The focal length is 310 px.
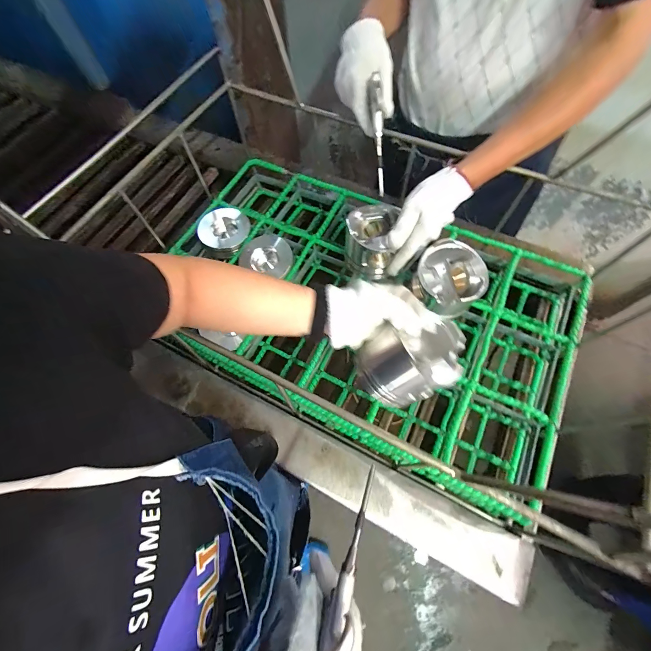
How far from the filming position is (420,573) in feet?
3.480

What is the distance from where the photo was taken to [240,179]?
2.626 feet

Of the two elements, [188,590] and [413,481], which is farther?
[413,481]

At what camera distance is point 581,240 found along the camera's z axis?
3.756 feet

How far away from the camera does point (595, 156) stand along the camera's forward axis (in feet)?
3.010

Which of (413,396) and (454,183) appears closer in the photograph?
(413,396)

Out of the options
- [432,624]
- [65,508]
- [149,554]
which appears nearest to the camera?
[65,508]

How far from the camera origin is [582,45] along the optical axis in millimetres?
448

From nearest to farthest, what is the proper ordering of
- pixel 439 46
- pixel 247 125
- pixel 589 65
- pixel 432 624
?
pixel 589 65 → pixel 439 46 → pixel 247 125 → pixel 432 624

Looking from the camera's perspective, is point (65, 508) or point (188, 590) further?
point (188, 590)

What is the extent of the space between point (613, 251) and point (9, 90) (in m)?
2.204

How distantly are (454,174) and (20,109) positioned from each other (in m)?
1.453

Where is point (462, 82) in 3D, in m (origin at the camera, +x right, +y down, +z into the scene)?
(0.227, -0.403, 0.521)

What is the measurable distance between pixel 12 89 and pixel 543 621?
8.122ft

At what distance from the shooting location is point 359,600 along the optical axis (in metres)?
1.046

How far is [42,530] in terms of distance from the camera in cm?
14.9

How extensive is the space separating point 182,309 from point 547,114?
1.792ft

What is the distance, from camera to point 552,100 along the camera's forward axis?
42.7 centimetres

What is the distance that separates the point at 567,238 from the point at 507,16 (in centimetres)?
97.0

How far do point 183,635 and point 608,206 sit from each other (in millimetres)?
1415

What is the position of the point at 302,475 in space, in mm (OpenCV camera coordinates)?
(-41, 262, 547)

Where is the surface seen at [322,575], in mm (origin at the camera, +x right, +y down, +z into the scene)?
(-3, 251, 315)

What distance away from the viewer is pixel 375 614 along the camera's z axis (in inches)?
40.22
